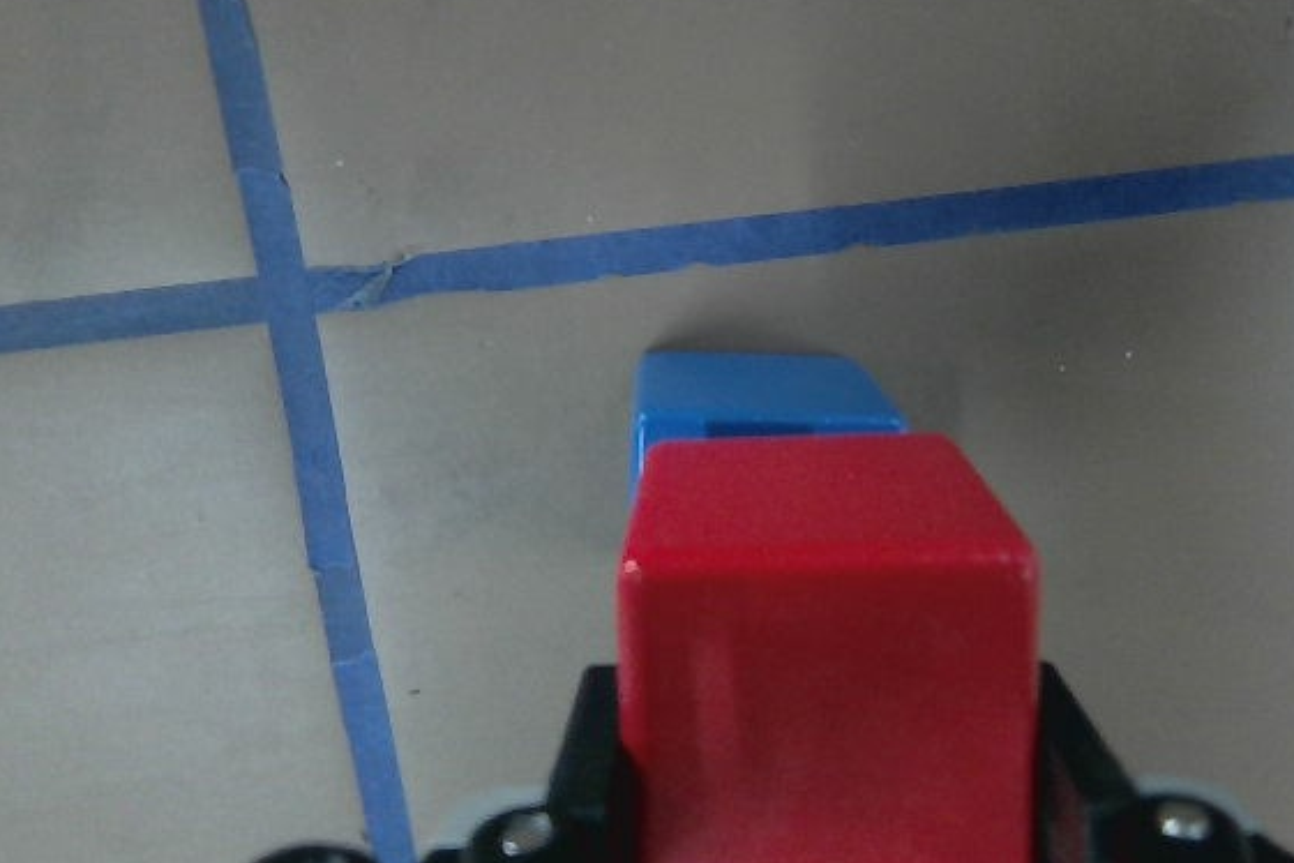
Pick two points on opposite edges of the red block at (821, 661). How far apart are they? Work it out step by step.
Real size ≈ 4.9 cm
Edge pixels: (621, 661), (1036, 661)
Size in the image = 1036 - 621 = 415 px
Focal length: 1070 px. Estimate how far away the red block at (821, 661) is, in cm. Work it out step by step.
Distance from the camera = focal length · real size / size in the image = 1070 · 4.9 / 415 = 12.6 cm
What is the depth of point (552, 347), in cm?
23.1
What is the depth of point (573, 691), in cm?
24.8
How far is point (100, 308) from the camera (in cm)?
22.2
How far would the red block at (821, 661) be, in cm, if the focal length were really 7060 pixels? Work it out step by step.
Distance from the camera = focal length · real size / size in the image = 7060 · 4.9 / 415 = 83.4 cm
